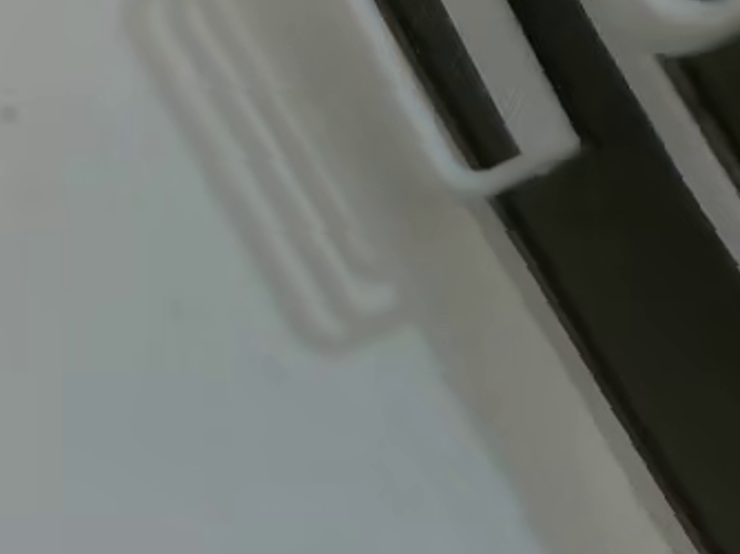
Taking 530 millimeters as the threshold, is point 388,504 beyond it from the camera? No.
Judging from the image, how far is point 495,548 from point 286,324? 78 millimeters.
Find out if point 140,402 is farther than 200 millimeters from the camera Yes.
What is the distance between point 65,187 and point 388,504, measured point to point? 112 millimeters.
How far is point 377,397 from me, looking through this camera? 341 millimeters.
